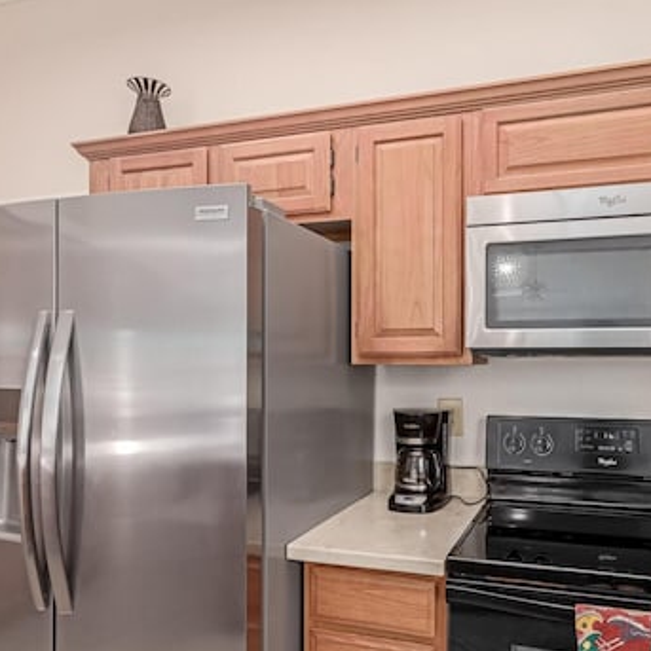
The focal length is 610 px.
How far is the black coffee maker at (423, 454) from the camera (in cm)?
190.9
